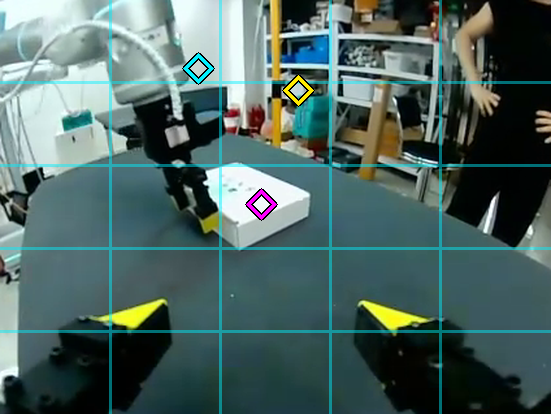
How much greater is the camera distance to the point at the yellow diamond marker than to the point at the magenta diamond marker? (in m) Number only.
2.50
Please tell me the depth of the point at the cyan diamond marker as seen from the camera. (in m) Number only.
3.12
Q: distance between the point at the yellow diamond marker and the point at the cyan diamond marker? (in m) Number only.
1.37
